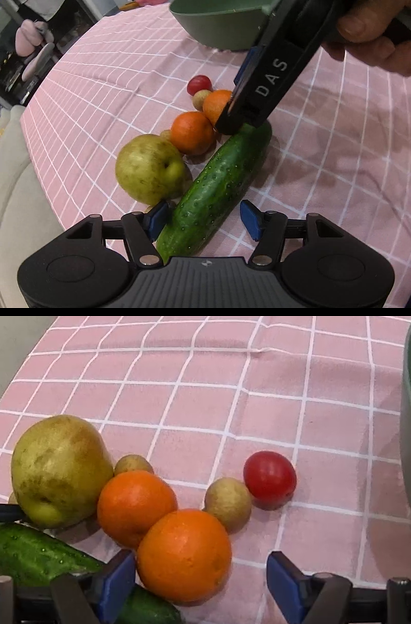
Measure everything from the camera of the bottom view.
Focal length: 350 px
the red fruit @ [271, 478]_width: 2.8 centimetres.
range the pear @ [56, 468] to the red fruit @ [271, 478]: 11.1 centimetres.
